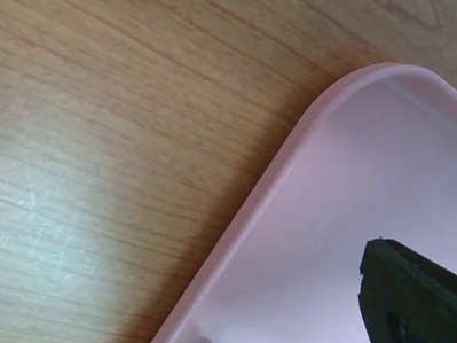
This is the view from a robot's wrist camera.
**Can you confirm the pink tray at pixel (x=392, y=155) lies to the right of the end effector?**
yes

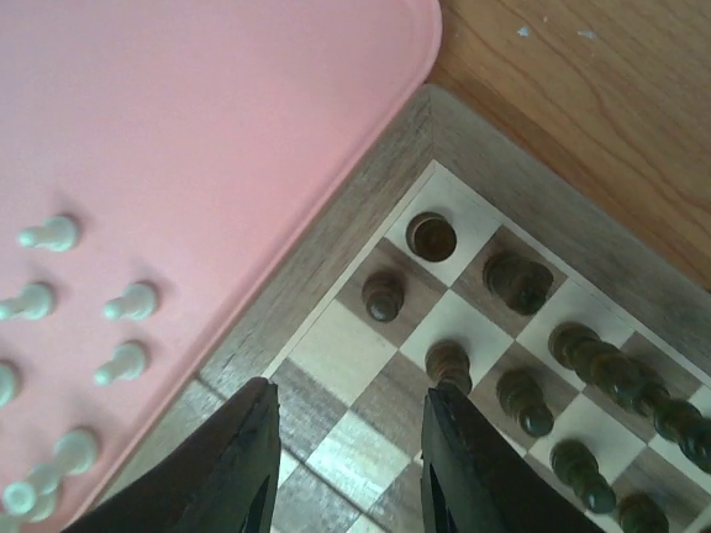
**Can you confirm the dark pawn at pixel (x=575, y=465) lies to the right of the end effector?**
yes

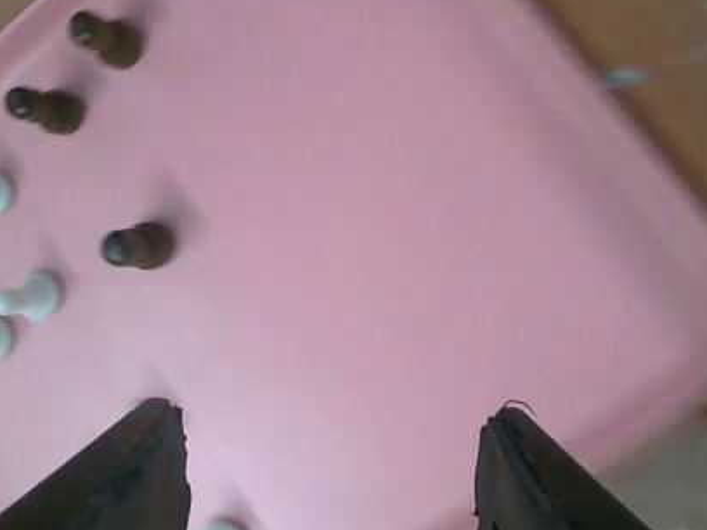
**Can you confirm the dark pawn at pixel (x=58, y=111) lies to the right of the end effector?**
no

